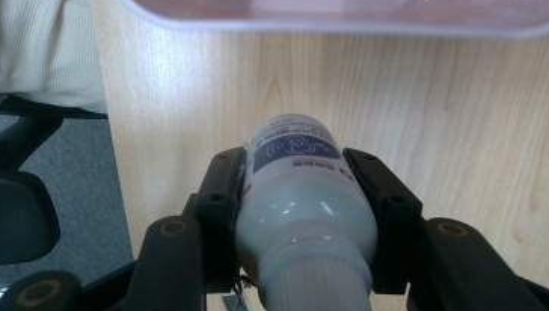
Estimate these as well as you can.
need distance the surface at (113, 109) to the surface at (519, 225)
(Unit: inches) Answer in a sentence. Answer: I'd say 13.9 in.
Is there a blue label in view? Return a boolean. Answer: True
